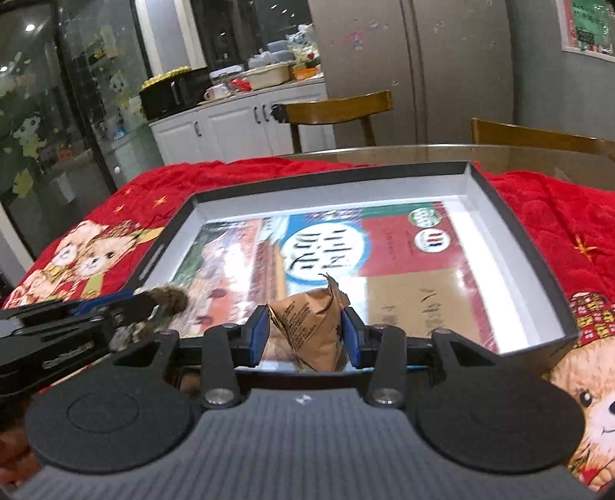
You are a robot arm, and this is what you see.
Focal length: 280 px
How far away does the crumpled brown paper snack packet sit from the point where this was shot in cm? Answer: Looks like 13.0 centimeters.
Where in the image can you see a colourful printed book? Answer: (346, 245)
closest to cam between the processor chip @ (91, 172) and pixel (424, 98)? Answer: I can't answer that: there isn't a processor chip in the photo.
